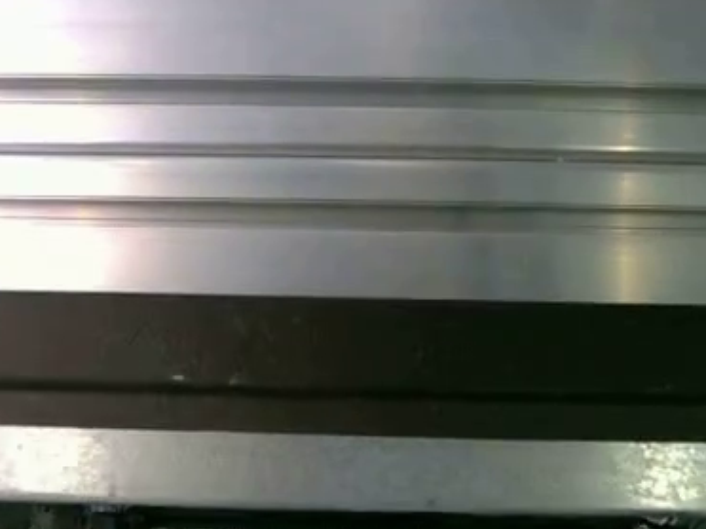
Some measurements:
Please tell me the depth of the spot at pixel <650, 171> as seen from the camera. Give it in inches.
Somewhere near 9.8 in.
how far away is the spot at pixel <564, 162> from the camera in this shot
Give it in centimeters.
It's about 24.9 cm away.
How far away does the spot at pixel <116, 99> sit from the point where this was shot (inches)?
Around 9.8 in.
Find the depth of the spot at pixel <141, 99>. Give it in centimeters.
Estimated at 25.0 cm.
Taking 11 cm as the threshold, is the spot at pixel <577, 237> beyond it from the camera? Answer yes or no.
Yes.
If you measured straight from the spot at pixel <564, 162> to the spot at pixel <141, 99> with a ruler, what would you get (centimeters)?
~14.1 cm
